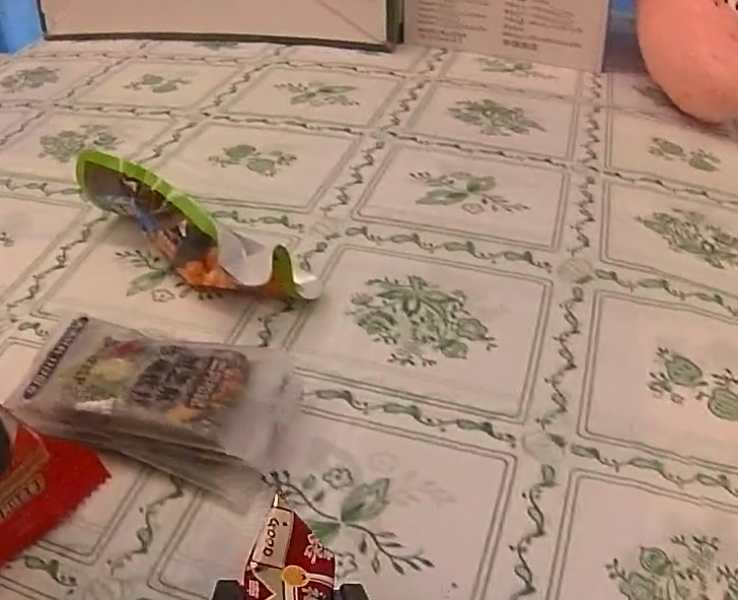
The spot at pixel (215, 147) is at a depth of 364 millimetres.
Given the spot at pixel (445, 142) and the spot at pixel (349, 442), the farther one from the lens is the spot at pixel (445, 142).
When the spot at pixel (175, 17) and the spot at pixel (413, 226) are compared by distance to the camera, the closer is the spot at pixel (413, 226).
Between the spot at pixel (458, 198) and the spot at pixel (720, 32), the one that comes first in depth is the spot at pixel (458, 198).
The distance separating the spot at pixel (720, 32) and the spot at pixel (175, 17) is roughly 350 millimetres.
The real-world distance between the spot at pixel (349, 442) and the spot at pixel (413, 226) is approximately 114 millimetres.
